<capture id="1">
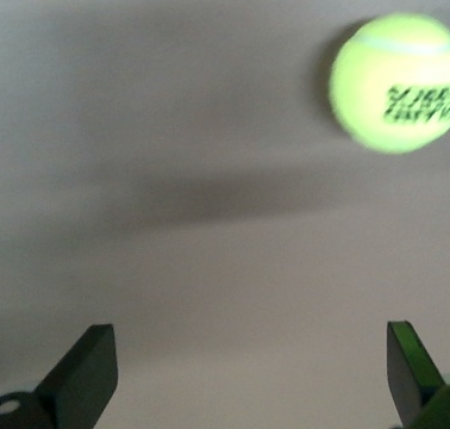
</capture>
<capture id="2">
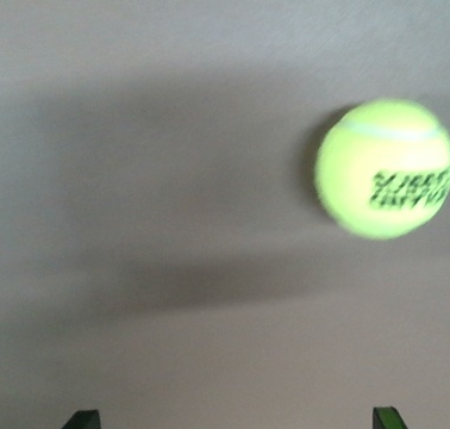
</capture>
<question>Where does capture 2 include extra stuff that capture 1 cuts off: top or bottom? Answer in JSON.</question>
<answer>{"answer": "top"}</answer>
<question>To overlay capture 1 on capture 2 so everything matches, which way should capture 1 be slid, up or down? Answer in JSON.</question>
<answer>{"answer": "down"}</answer>
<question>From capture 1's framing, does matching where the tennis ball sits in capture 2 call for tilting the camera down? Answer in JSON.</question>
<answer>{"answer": "no"}</answer>
